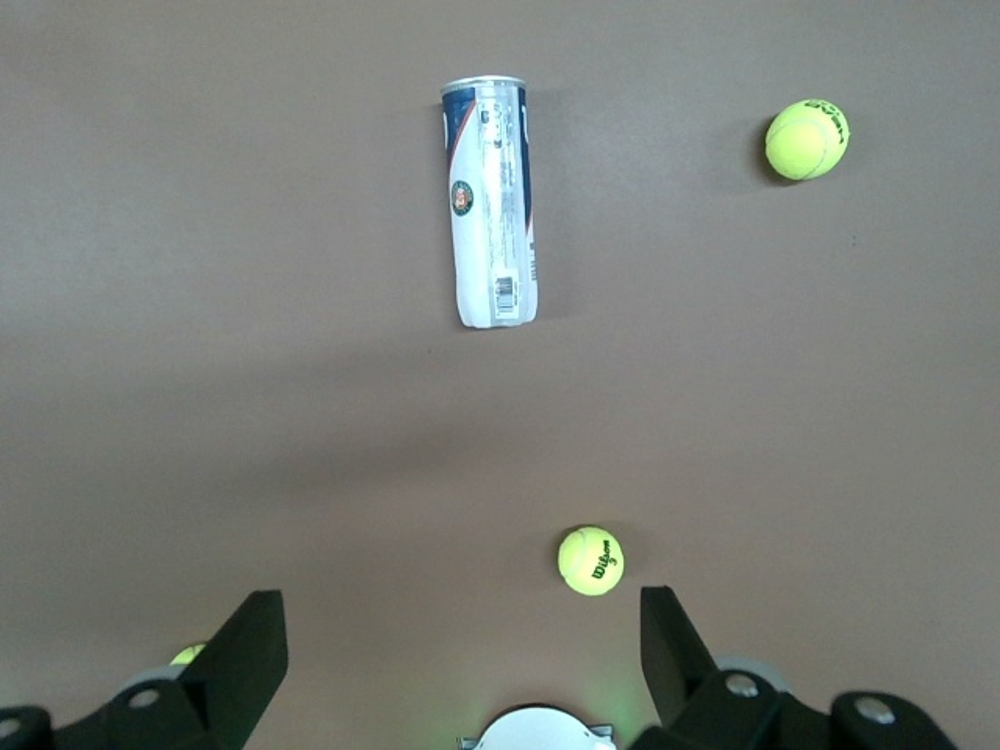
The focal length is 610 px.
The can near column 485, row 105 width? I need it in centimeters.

Roughly 7.0 cm.

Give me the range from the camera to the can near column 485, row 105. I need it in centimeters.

I'd say 50.1 cm.

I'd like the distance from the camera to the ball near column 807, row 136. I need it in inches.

Roughly 20.2 in from the viewpoint.

